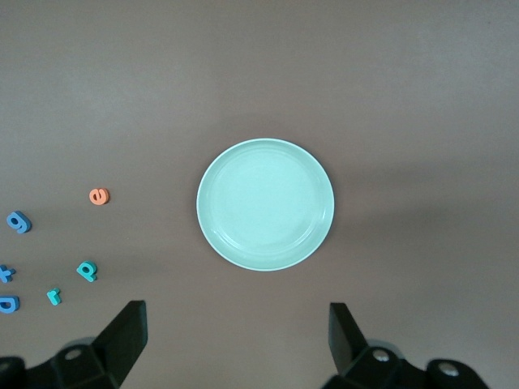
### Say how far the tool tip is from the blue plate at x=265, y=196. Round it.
about 12 in

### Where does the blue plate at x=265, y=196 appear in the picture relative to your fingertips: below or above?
above

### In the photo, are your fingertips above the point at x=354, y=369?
yes

